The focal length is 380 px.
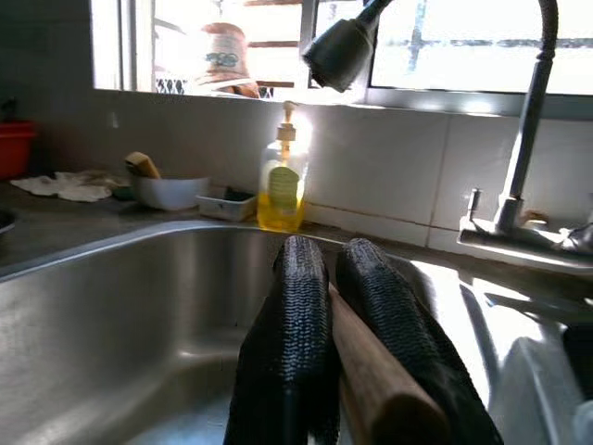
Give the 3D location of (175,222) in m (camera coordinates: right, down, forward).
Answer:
(-0.174, 0.008, 0.546)

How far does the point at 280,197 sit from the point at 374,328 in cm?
47.7

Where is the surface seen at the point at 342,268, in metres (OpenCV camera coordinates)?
(0.011, 0.012, 0.089)

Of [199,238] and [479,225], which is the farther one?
[199,238]

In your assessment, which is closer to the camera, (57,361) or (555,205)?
(57,361)

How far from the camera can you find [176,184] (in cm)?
57.7

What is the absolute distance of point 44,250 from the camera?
407 mm

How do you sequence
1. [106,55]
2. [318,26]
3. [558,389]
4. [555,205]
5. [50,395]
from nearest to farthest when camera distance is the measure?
[558,389], [50,395], [555,205], [318,26], [106,55]

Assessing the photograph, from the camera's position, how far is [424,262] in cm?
47.8

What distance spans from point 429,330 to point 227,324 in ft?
1.734

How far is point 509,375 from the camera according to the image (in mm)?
305

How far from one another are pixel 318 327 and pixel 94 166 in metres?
0.870

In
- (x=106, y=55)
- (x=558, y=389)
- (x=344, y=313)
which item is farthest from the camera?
(x=106, y=55)

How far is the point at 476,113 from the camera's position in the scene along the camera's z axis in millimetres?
490

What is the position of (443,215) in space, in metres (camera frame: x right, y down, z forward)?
(0.199, -0.003, 0.510)

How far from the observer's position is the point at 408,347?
62 millimetres

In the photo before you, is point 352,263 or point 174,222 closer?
point 352,263

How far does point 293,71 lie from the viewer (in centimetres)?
67.9

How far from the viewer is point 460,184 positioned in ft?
1.620

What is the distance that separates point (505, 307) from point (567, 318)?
0.180 ft

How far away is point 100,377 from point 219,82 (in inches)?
21.25

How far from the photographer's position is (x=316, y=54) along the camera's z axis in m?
0.303

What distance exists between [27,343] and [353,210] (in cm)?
41.9
